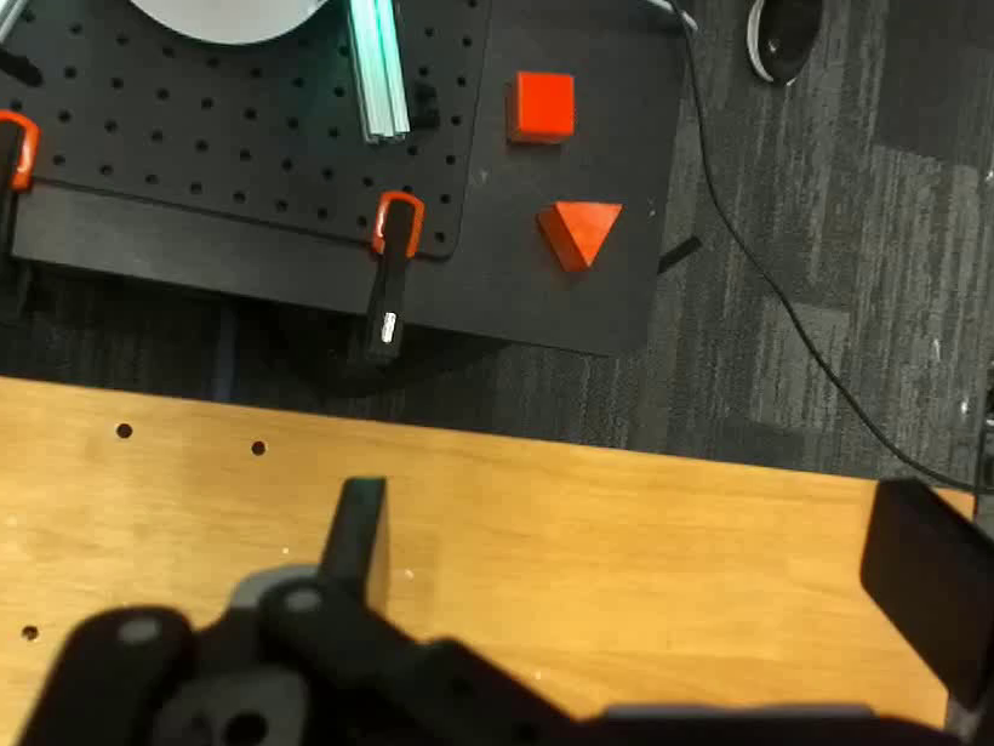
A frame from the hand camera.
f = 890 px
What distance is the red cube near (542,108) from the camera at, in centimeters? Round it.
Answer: Close to 57 cm.
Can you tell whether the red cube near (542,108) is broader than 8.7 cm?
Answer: No.
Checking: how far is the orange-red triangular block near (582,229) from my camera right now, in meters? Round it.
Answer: The depth is 0.57 m.
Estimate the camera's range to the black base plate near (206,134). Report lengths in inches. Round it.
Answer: 21 in from the camera.
